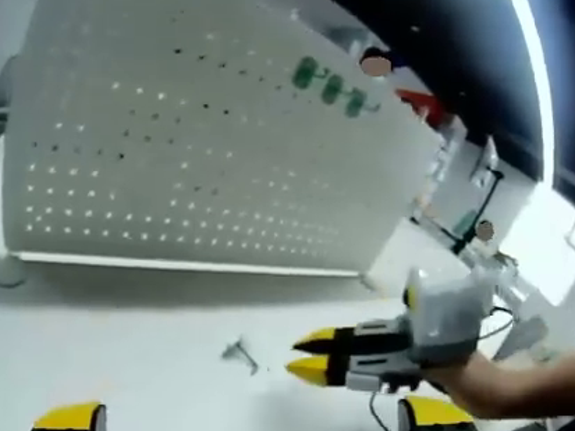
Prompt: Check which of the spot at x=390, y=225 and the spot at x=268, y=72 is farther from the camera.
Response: the spot at x=390, y=225

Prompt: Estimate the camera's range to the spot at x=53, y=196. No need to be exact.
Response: about 0.26 m

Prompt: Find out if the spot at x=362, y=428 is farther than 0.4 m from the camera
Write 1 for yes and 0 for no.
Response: 0

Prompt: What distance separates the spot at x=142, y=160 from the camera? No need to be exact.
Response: about 0.30 m

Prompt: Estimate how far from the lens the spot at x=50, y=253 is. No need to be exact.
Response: about 0.29 m

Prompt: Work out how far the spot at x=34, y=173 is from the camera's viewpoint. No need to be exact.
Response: about 0.23 m

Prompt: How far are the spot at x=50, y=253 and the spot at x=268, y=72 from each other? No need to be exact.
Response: about 0.35 m

